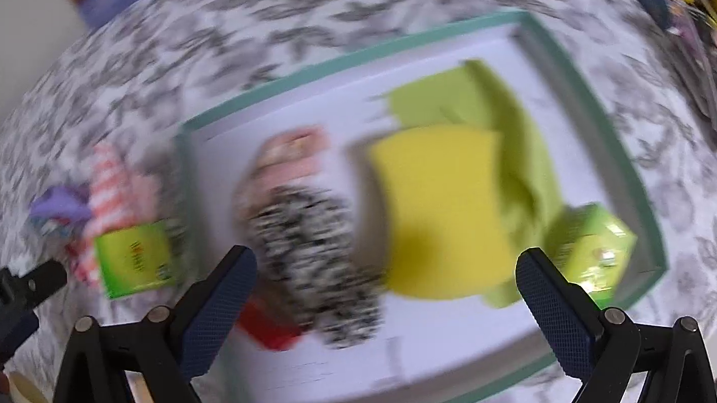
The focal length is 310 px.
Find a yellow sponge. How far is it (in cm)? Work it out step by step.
Position in the image: (449, 246)
Edge pixels: (389, 218), (498, 205)
Apparent span = √((498 - 389)² + (218 - 205)²) = 110 px
Real span ≈ 6.0 cm
Depth = focal length × real span / apparent span = 310 × 6.0 / 110 = 16.9 cm
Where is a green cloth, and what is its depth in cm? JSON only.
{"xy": [464, 95], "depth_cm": 22.2}
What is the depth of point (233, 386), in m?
0.156
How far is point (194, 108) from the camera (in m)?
0.241
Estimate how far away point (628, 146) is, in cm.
20.2
